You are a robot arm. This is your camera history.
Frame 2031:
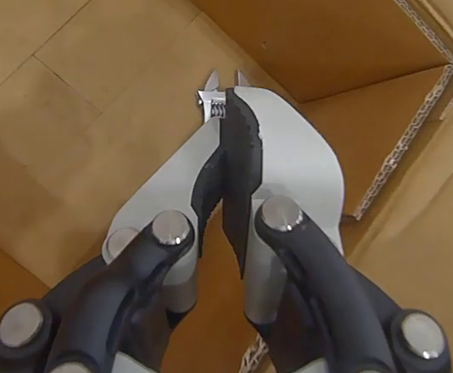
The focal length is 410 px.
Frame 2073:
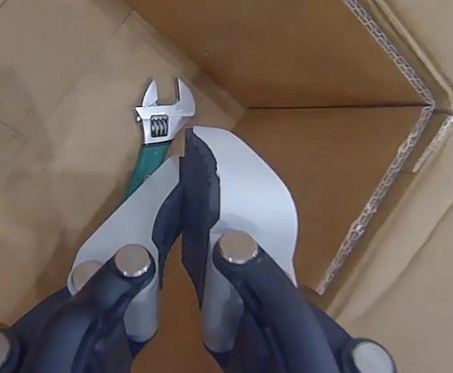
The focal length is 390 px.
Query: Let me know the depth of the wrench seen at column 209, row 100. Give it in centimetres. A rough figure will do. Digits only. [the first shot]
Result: 30
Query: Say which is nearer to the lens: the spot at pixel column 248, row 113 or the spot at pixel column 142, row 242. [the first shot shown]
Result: spot at pixel column 142, row 242
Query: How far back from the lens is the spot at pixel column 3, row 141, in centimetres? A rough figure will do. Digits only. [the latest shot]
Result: 23
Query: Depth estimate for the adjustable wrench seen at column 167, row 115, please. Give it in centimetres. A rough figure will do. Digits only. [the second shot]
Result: 26
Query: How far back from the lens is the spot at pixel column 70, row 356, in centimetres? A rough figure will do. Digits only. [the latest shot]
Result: 7
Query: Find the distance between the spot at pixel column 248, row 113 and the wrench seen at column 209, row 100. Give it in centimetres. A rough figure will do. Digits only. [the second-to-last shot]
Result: 19
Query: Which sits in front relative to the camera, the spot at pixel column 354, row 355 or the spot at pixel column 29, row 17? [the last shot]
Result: spot at pixel column 354, row 355
